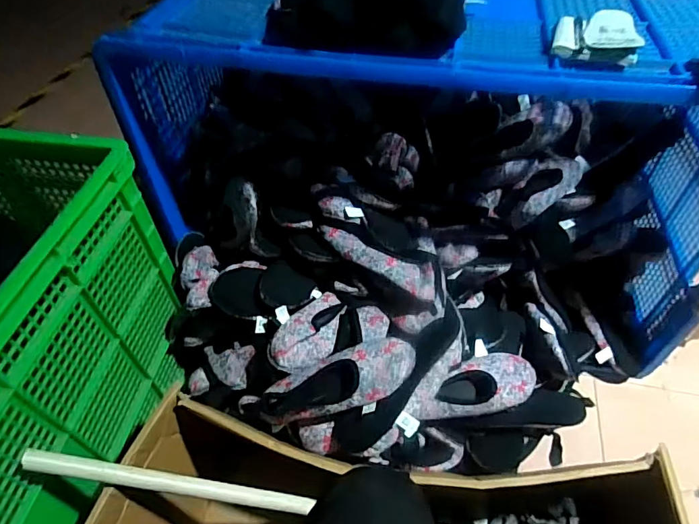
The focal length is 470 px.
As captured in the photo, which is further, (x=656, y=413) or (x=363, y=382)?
(x=656, y=413)

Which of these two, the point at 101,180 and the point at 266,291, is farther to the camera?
the point at 266,291

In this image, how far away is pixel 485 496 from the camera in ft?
2.657

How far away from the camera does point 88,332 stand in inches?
27.69

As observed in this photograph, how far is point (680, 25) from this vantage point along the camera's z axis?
0.753m

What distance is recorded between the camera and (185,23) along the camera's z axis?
2.506 feet

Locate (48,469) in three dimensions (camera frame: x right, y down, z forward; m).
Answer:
(-0.365, 0.252, 0.574)

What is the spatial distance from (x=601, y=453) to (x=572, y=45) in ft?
2.478

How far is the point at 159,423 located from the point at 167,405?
2.7 centimetres

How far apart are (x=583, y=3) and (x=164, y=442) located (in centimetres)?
101.8

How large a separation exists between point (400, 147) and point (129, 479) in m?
0.712

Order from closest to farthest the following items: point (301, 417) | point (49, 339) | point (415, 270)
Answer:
point (49, 339), point (301, 417), point (415, 270)

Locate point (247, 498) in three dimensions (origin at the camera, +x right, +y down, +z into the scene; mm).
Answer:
(-153, 355, 704)

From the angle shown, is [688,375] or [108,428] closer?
[108,428]

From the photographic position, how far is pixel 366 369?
690 mm

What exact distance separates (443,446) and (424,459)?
1.48 inches

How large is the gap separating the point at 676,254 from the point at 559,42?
1.792 ft

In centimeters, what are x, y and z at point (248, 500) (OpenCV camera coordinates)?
(-15.1, 35.7, 70.1)

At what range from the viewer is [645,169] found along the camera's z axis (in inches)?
42.20

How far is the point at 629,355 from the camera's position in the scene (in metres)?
1.009

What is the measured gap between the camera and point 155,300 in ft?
2.893

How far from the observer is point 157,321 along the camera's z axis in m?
0.898

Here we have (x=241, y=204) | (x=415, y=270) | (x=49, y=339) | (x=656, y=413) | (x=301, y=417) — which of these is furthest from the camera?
(x=656, y=413)
